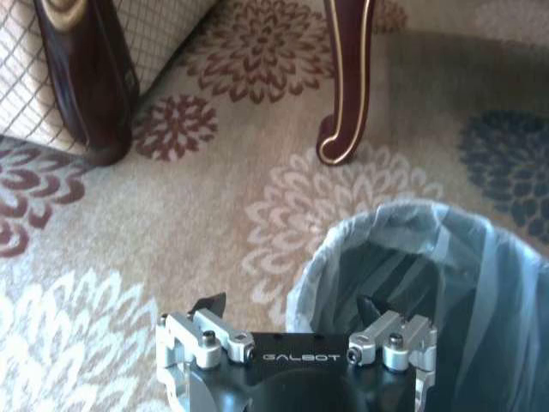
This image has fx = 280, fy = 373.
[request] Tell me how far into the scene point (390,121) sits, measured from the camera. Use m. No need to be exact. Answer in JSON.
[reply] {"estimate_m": 0.81}
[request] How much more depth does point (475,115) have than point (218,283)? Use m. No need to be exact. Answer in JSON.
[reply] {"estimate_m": 0.27}
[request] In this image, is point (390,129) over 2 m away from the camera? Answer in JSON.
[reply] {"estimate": false}
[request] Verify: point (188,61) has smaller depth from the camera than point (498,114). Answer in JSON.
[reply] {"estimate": false}
